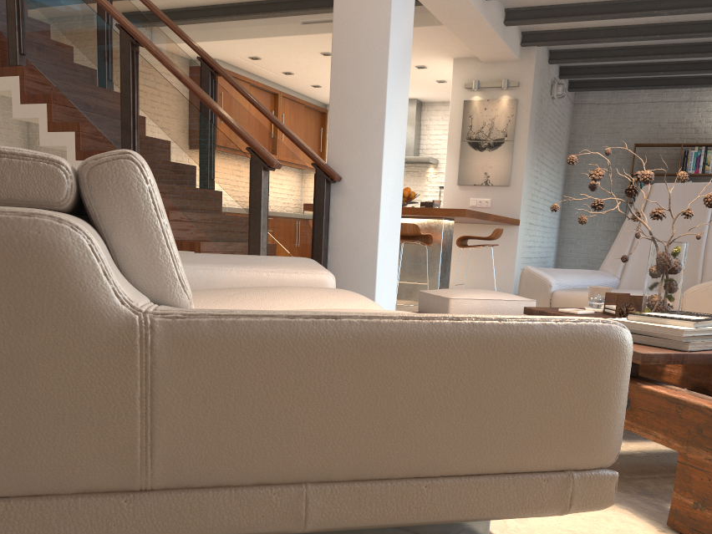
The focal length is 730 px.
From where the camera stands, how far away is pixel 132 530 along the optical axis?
96 cm

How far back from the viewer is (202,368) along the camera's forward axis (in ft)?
3.20

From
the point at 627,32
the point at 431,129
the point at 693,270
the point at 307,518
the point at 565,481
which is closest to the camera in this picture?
the point at 307,518

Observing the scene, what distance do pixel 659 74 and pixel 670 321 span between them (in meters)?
9.26

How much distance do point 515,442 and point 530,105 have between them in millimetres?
8481

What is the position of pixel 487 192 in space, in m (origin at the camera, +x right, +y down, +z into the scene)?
(1.63, -0.90, 9.32)

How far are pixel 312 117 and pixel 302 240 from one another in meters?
7.62

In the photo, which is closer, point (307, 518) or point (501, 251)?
point (307, 518)

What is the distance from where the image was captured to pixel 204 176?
4865 millimetres

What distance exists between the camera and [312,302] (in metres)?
2.31

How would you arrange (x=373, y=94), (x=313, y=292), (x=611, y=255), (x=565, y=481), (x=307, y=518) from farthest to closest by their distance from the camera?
1. (x=373, y=94)
2. (x=611, y=255)
3. (x=313, y=292)
4. (x=565, y=481)
5. (x=307, y=518)

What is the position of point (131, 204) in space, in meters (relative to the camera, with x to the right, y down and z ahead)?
(-0.36, -0.10, 1.19)

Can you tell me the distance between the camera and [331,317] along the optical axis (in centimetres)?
104

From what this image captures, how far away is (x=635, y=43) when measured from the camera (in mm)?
9335

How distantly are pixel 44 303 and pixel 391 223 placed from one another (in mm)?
4768

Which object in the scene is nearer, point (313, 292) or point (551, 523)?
point (551, 523)

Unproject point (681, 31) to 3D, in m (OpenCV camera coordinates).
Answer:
(3.51, -2.49, 8.43)

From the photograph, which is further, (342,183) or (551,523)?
(342,183)

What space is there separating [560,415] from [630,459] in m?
1.22

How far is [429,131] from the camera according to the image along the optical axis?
12.5 m

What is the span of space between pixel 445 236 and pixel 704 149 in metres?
5.70

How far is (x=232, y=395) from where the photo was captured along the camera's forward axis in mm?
991

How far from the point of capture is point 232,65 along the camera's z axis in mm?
10498
